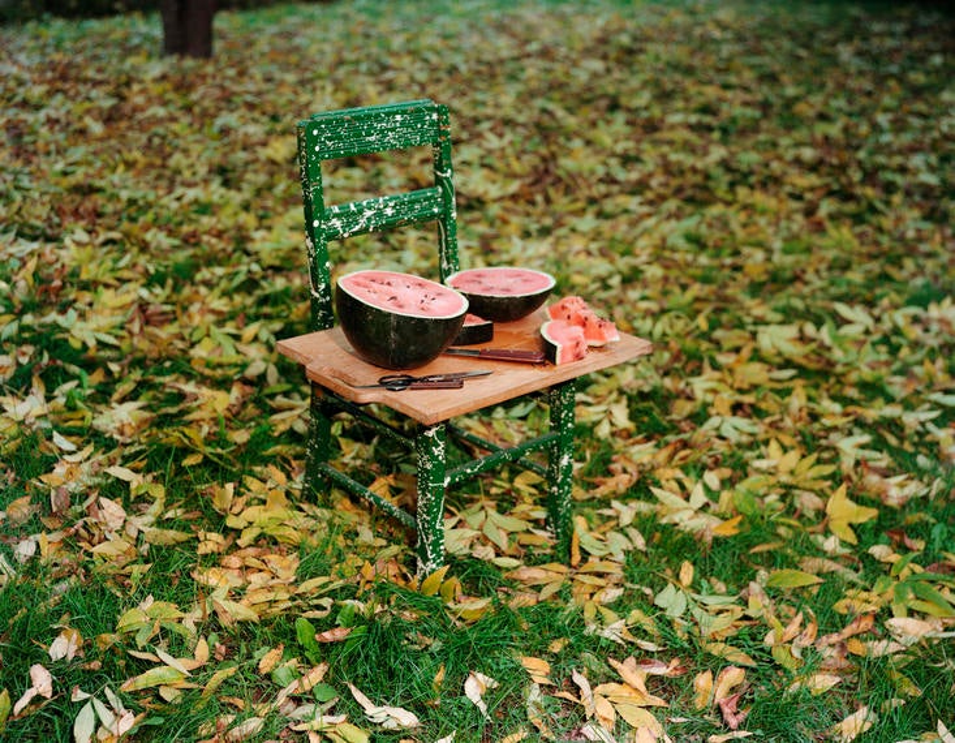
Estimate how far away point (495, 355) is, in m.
2.81
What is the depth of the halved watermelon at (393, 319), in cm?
262.3
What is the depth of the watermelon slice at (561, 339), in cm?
282.8
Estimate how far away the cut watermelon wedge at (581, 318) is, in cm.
294.3
